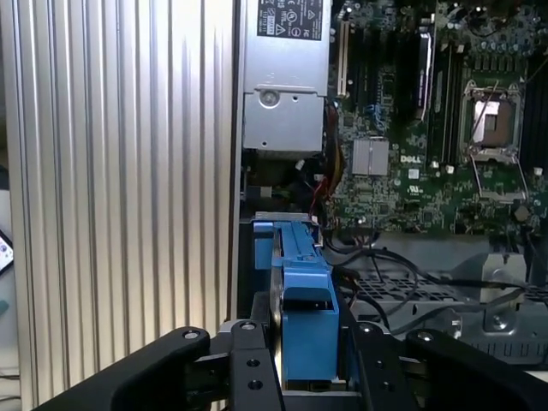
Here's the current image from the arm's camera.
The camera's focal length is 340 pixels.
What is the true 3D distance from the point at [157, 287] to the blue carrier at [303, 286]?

0.364 meters.

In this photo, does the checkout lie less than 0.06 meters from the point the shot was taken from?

The camera can't see the checkout from here.

